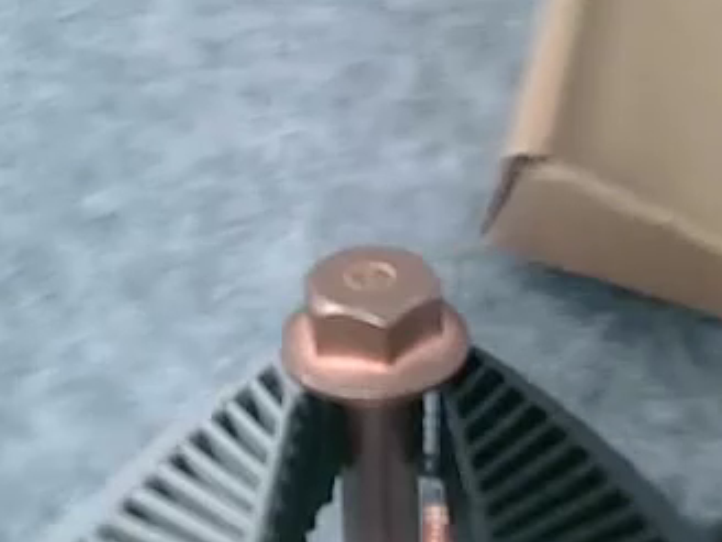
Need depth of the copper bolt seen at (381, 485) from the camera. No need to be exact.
Maybe 0.12 meters.

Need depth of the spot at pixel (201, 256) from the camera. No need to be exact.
Maybe 0.21 meters.

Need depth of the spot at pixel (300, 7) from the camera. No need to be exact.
Maybe 0.23 meters.

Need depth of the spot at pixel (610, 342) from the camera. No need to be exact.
Maybe 0.21 meters.

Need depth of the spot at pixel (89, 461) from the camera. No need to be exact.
Maybe 0.20 meters.

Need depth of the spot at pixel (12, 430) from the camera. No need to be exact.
Maybe 0.20 meters.

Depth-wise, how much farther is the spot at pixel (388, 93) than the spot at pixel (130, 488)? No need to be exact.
Around 0.13 meters deeper.

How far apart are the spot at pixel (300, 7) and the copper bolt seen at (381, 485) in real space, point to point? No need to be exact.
About 0.14 meters apart.

